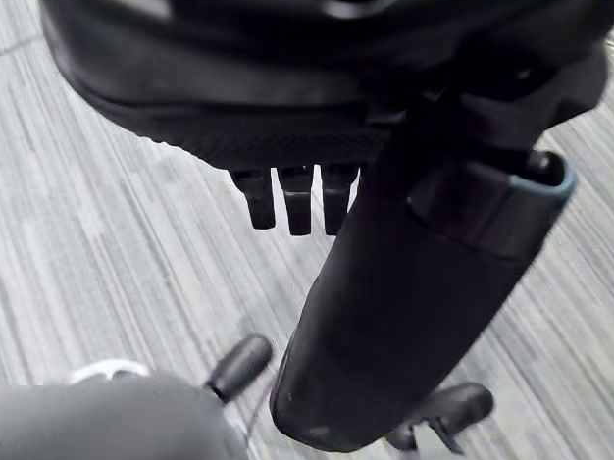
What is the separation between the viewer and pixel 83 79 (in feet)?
0.160

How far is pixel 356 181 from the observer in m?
0.173

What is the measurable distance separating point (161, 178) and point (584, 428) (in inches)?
40.24

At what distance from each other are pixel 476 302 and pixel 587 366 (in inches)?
30.66

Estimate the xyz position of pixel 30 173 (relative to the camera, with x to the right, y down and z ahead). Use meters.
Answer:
(-0.634, -0.130, 0.717)

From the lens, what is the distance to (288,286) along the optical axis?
24.52 inches

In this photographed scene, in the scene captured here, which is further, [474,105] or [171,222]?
[171,222]

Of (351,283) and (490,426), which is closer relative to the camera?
(351,283)

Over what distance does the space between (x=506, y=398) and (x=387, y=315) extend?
67.5 centimetres

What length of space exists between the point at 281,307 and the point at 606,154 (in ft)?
2.815

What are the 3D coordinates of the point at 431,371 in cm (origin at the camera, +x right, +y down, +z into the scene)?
(2.7, 3.1, 6.3)

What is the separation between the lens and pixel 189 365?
1.939 feet

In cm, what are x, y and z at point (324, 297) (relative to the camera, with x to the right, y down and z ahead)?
(0.4, 1.7, 7.1)

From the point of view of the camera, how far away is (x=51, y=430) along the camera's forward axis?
16.8 centimetres

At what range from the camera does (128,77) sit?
0.153 feet

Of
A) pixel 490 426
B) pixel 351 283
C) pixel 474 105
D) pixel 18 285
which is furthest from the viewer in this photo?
pixel 18 285

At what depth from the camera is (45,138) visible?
73.8 cm

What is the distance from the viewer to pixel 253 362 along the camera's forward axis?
1.847ft

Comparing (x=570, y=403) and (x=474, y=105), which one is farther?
(x=570, y=403)

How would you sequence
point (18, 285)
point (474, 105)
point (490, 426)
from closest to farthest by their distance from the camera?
1. point (474, 105)
2. point (490, 426)
3. point (18, 285)

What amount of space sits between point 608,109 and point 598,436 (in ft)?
2.510

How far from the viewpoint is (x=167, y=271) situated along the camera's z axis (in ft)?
2.107

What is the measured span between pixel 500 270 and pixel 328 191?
106 mm
